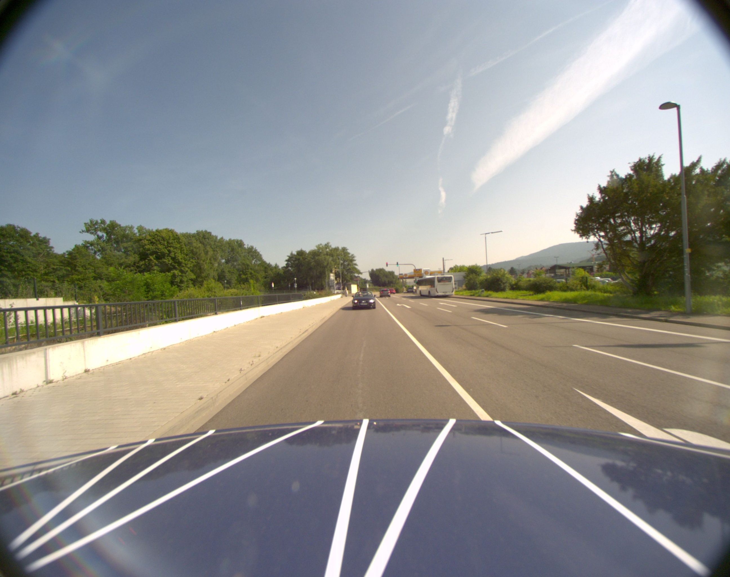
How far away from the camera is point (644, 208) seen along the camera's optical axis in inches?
499

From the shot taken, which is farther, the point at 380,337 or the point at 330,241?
the point at 330,241

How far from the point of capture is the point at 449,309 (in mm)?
17998

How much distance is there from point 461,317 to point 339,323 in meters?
6.24

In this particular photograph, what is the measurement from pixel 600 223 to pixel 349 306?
60.8 feet

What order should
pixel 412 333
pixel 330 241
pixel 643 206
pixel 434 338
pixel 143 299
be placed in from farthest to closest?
1. pixel 330 241
2. pixel 143 299
3. pixel 643 206
4. pixel 412 333
5. pixel 434 338

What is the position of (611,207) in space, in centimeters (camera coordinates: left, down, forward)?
(-1344, -461, 1407)

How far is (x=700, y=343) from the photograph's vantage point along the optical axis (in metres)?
6.49

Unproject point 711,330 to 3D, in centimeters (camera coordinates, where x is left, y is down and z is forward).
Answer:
(-1050, 118, 780)

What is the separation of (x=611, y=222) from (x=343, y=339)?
18321 mm

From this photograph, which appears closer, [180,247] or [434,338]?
[434,338]

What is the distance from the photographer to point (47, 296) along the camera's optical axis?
15102mm

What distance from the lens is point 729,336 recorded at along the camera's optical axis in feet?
23.4

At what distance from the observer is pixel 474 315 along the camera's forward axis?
552 inches

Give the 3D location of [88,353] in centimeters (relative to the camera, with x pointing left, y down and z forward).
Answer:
(551, 123, 508)

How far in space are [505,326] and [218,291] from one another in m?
32.8

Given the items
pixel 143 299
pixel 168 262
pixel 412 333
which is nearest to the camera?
pixel 412 333

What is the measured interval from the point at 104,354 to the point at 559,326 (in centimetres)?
1367

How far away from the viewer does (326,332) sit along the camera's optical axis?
10185 millimetres

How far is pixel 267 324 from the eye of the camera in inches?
487

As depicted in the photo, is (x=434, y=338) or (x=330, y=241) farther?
(x=330, y=241)

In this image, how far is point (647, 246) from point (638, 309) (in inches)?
194

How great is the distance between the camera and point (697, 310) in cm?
960
